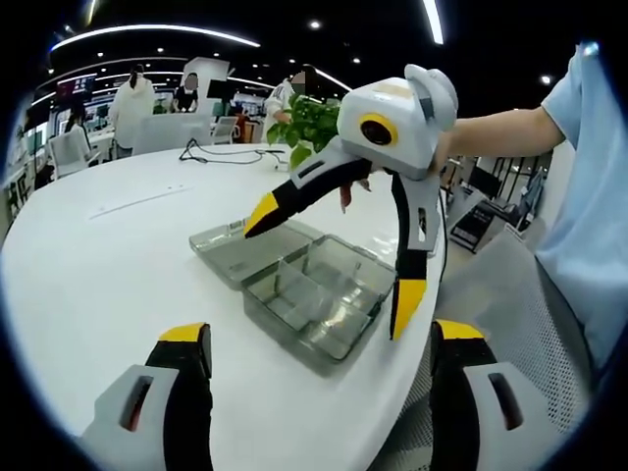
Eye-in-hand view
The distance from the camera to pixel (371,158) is 6.1 inches.
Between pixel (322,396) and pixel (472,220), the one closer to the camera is pixel (322,396).
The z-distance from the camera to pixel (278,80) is 164.4 inches.
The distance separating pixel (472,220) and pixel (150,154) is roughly 129.9 inches.
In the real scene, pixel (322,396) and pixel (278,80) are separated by 229.3 inches, point to point.
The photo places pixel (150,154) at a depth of 26.4 inches.
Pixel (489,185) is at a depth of 93.4 inches.
